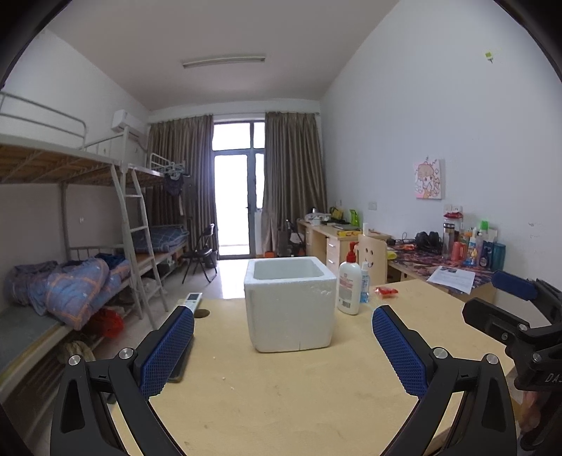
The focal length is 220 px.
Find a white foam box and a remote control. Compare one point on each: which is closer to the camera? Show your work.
White foam box: at (289, 301), depth ≈ 38.8 cm
Remote control: at (190, 300), depth ≈ 60.6 cm
Comparison: 38.8 < 60.6
Closer: white foam box
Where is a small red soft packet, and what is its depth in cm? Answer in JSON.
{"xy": [385, 291], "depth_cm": 64.0}
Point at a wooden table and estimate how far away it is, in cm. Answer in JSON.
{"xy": [281, 392], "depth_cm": 30.1}
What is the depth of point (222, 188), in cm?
377.0
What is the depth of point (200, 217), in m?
3.603
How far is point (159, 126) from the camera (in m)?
3.197
